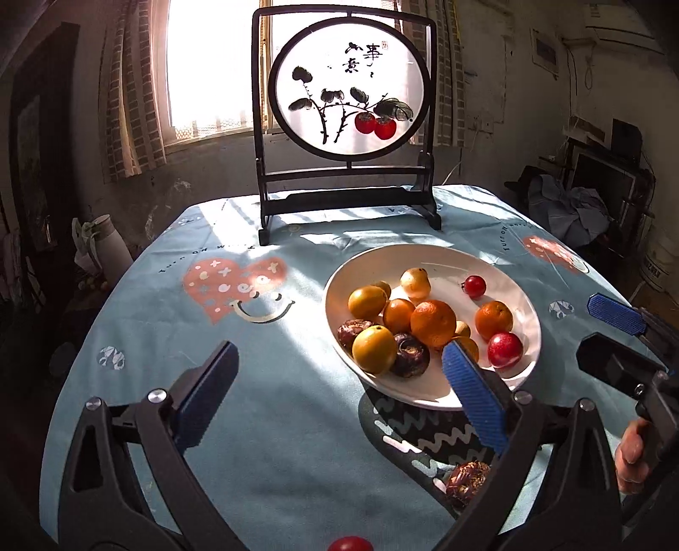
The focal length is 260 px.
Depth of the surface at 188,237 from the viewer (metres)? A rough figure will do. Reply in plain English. The surface at 188,237 appears at a camera distance of 0.46 metres.
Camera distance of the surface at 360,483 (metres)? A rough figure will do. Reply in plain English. From where the picture was taken, the surface at 360,483 is about 0.15 metres away.
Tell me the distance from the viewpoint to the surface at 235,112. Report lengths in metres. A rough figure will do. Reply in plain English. In this image, the depth of the surface at 235,112 is roughly 0.88 metres.
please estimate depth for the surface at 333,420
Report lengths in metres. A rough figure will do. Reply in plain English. The surface at 333,420 appears at a camera distance of 0.20 metres.
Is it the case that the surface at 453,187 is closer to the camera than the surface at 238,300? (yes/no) no
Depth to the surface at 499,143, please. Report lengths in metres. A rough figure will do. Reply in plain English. The depth at the surface at 499,143 is 1.08 metres.
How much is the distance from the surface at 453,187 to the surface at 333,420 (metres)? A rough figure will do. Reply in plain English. The surface at 453,187 and the surface at 333,420 are 0.72 metres apart.
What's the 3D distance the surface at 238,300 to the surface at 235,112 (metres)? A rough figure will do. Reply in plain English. From the surface at 238,300 to the surface at 235,112 it is 0.94 metres.
